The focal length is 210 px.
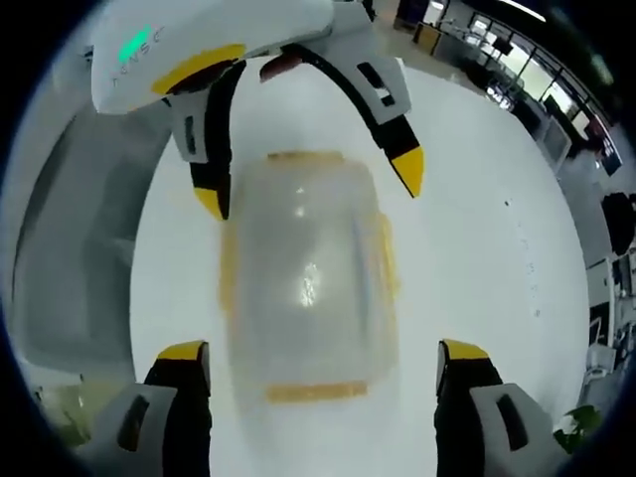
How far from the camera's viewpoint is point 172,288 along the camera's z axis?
0.605 feet

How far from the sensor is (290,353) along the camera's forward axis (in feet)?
0.578

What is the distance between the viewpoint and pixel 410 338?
0.615ft

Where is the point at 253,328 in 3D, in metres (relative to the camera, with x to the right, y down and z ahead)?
(-0.063, 0.080, 0.181)

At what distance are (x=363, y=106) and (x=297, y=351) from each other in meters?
0.194

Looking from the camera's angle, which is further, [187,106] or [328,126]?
[328,126]

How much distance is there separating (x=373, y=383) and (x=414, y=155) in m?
0.198

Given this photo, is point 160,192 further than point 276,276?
Yes

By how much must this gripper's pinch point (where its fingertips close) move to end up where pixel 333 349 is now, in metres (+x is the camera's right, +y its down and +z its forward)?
(0.001, 0.043, 0.053)

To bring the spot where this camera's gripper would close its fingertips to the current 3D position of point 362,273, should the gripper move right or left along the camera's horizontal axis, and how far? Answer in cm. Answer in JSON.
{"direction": "right", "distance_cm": 3.0}

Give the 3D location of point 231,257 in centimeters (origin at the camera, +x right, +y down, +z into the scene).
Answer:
(-9.2, 1.4, 20.2)

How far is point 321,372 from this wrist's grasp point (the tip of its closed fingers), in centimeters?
7.9

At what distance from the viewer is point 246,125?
268 millimetres

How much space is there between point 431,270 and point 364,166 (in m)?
0.152

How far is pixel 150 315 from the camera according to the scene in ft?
0.559

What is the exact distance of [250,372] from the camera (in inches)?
6.54

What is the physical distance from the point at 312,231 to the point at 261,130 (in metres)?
0.175

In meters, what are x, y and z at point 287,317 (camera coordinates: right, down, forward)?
(-0.031, 0.069, 0.188)

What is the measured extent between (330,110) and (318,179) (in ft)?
0.484

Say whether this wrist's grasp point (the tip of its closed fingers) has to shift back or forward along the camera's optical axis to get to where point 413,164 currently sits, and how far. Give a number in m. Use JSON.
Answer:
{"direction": "back", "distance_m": 0.023}

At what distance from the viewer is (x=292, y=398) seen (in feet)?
0.526

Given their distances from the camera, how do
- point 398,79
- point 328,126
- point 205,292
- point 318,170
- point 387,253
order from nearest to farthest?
point 398,79, point 205,292, point 387,253, point 318,170, point 328,126

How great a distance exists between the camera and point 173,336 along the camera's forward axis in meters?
0.167

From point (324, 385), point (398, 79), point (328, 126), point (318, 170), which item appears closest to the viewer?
point (398, 79)

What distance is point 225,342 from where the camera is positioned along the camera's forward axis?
0.569ft

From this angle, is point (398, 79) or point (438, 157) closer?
point (398, 79)

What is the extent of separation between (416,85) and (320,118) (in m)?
0.329
